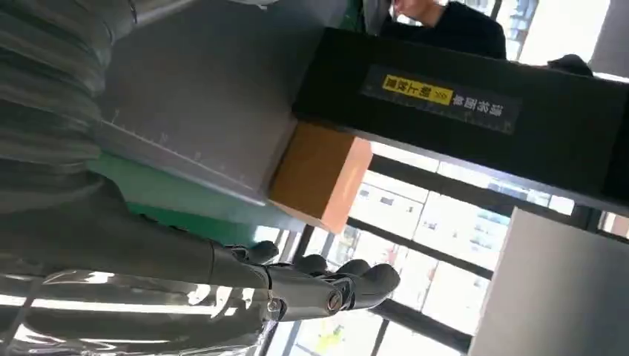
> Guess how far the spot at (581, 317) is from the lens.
1642 mm
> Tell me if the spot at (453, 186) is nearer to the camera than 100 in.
Yes
